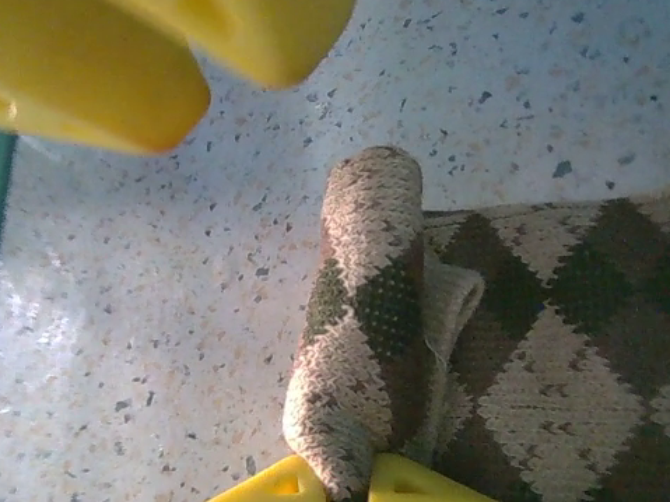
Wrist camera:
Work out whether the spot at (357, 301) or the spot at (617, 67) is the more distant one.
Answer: spot at (617, 67)
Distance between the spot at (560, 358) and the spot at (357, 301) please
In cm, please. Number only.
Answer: 3.5
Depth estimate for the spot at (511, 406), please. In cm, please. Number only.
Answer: 8.9
